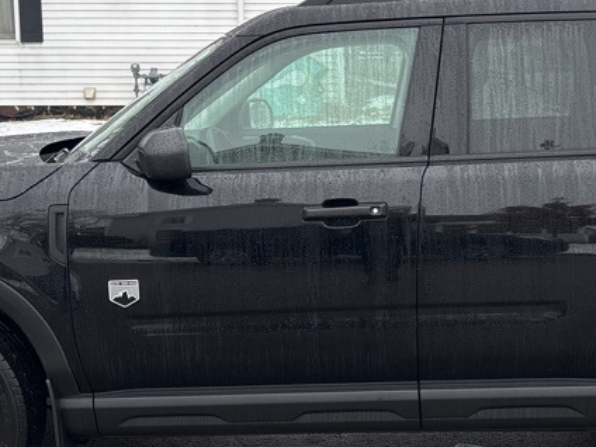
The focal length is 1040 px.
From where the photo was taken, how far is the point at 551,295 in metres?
3.44

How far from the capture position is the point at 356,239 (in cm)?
346

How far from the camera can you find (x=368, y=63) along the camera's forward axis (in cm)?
366

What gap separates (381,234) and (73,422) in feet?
4.05

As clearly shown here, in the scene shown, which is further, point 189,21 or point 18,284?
point 189,21

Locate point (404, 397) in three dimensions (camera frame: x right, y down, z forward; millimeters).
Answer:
(363, 587, 3553)

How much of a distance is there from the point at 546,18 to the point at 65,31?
41.1ft

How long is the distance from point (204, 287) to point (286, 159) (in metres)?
0.51

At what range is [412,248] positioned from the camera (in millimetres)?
3453

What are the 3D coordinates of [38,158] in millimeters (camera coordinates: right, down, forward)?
(-967, -249, 3943)

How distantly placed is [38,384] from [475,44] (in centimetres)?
195

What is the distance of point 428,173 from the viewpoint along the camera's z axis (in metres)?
3.49

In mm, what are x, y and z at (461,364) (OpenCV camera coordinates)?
(558, 477, 3531)

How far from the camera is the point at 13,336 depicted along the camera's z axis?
12.2 ft

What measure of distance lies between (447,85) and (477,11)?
0.94 feet

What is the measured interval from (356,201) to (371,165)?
0.49 ft

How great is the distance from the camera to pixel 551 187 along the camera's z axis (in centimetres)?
342

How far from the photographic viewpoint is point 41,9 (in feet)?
49.3

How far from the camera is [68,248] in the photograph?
3.56 m

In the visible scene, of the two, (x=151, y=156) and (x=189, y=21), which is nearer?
(x=151, y=156)
